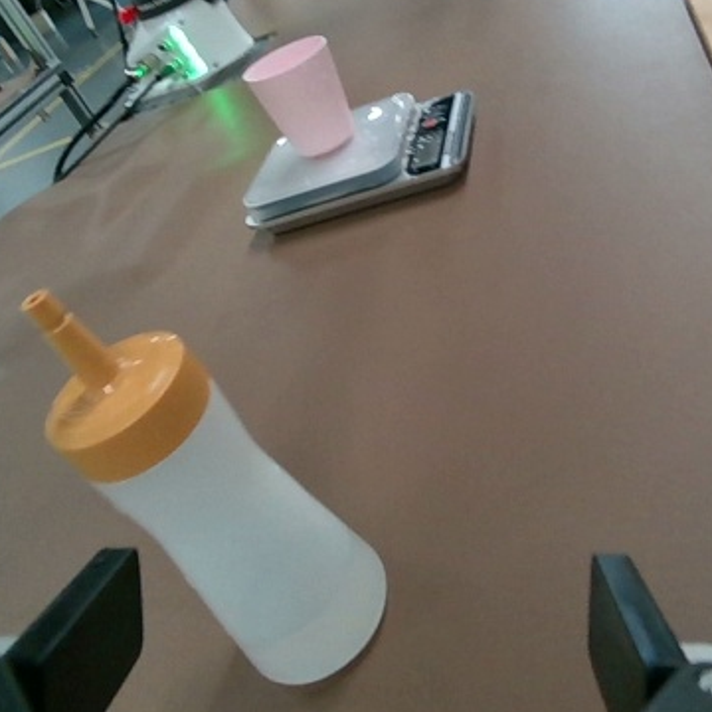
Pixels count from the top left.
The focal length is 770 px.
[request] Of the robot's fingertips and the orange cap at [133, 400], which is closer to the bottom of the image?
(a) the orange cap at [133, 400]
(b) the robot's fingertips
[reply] (b)
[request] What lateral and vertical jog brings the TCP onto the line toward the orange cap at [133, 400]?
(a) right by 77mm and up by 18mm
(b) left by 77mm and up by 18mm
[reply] (b)
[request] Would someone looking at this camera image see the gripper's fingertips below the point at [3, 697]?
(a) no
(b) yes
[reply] (a)
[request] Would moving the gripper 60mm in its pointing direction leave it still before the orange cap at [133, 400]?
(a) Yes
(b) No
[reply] (a)
